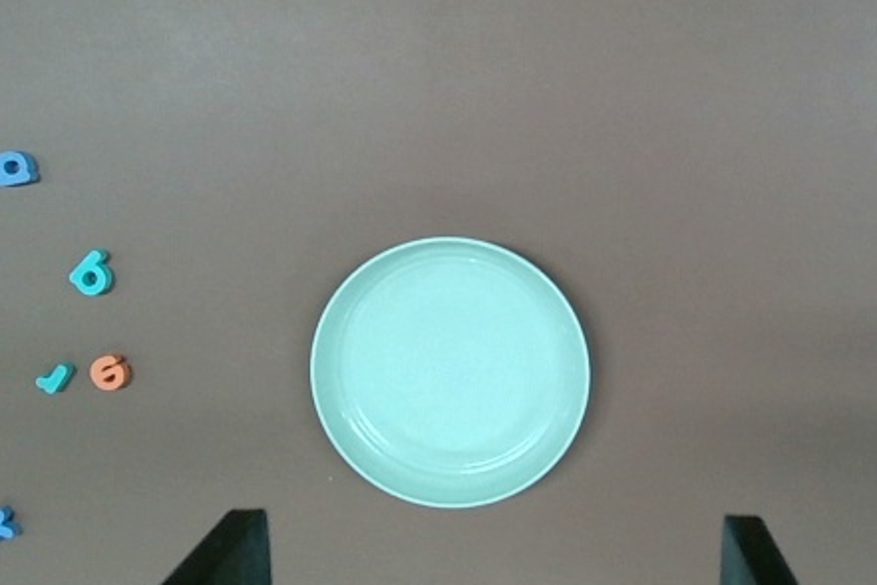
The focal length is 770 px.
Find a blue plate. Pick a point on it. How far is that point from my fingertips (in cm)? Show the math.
Where the fingertips would meet: pixel (503, 532), depth ≈ 16.4 cm
Blue plate: pixel (450, 357), depth ≈ 56.5 cm
Forward = object depth - fingertip depth = 56.5 - 16.4 = 40.1 cm
Right of the fingertips ≈ -6.5 cm
Down from the fingertips ≈ 1.7 cm
Straight-line distance = √(forward² + right² + down²) = √(40.1² + (-6.5)² + 1.7²) = 40.7 cm
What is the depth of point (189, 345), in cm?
57.5
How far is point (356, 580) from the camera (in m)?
0.597
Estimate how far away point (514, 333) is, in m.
0.560
